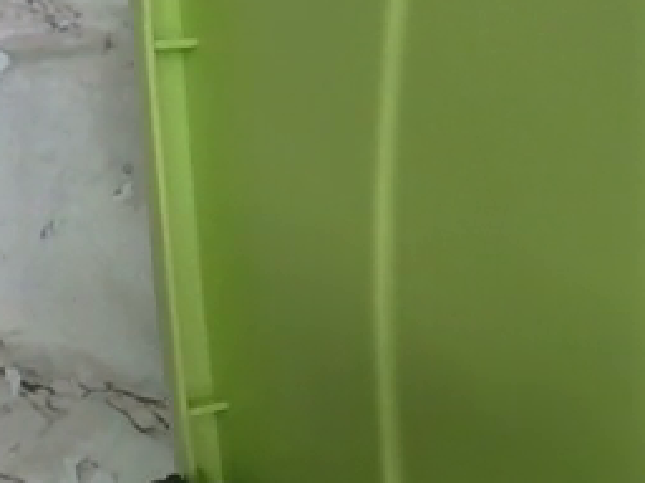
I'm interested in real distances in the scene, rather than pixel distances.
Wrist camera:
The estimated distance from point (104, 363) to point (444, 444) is 12 centimeters.
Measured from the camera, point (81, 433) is 22 centimeters away.
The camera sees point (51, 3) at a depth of 21 centimeters.
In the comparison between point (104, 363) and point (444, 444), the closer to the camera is point (444, 444).
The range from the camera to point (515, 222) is 11 centimeters.
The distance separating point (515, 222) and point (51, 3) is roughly 14 centimeters.
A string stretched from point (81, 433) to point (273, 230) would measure 11 centimeters.
